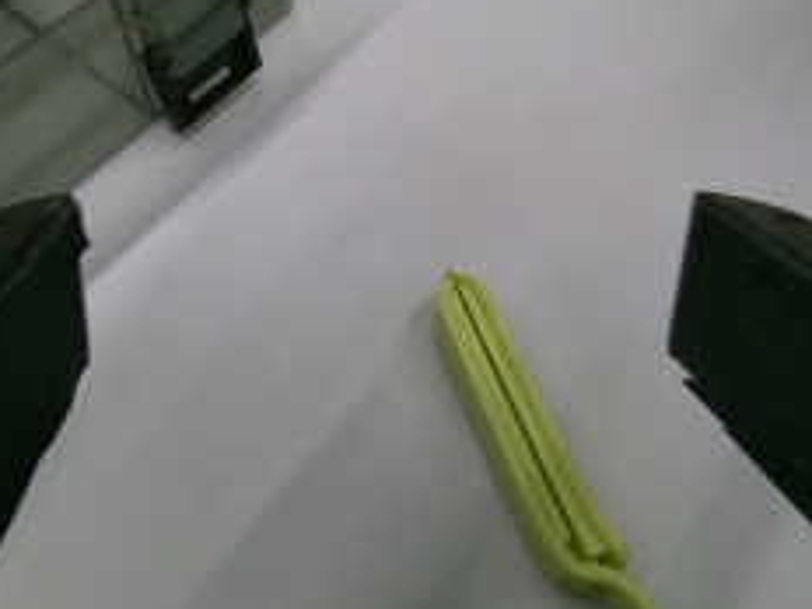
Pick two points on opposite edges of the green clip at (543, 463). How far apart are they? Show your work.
Actual size ≈ 1.2 cm
Opposite edges: (503, 485), (568, 451)
Size in the image = √((568 − 503)² + (485 − 451)²) = 73 px
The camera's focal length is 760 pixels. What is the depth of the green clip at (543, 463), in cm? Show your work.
Depth = focal length × actual size ÷ size in the image = 760 × 1.2 ÷ 73 = 12.5 cm
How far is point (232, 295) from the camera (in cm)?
15.6
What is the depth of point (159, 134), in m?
0.179
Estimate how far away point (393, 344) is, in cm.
14.9
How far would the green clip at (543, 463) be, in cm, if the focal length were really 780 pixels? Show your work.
Depth = focal length × actual size ÷ size in the image = 780 × 1.2 ÷ 73 = 12.8 cm
